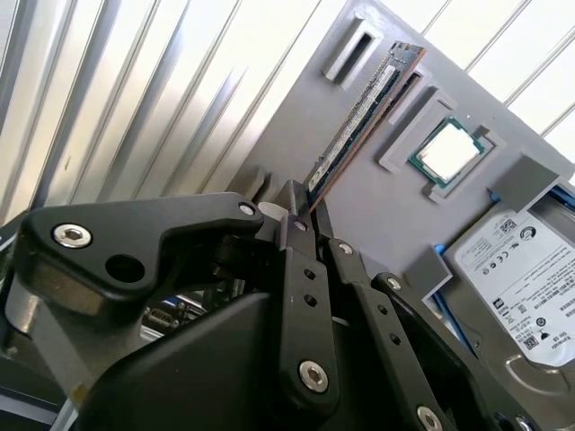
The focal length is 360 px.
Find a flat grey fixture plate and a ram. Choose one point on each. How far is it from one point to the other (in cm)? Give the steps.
Flat grey fixture plate: at (378, 220), depth ≈ 27.3 cm
Ram: at (363, 121), depth ≈ 13.1 cm
Gap across the image ≈ 5.7 cm
Depth gap = 27.3 - 13.1 = 14.2 cm
Total distance = √(gap across the image² + depth gap²) = √(5.7² + 14.2²) = 15.3 cm
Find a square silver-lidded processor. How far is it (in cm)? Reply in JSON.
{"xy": [449, 151], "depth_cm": 23.4}
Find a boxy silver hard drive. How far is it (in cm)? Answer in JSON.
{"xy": [526, 286], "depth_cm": 21.3}
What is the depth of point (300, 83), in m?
0.225
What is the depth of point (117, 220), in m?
0.075
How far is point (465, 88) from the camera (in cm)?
22.5
